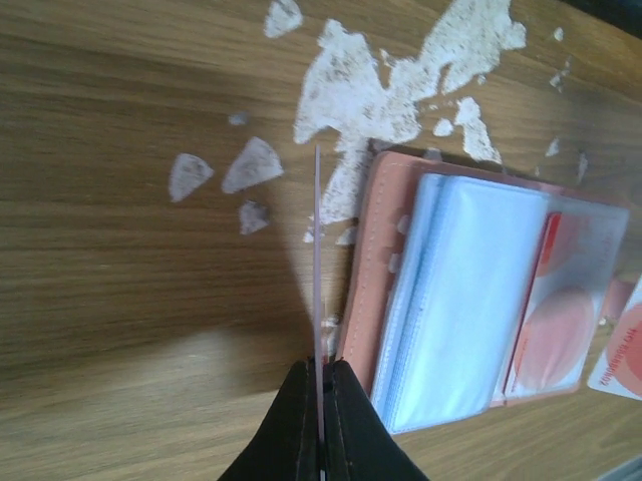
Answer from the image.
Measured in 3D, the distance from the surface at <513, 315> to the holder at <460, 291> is 4cm.
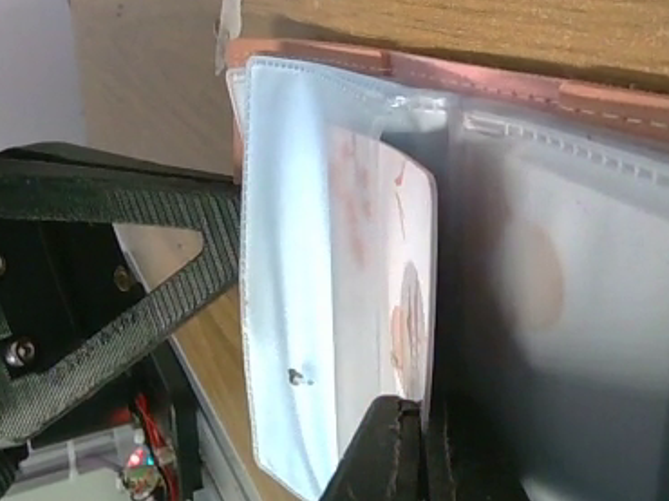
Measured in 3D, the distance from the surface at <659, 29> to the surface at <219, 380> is 23cm.
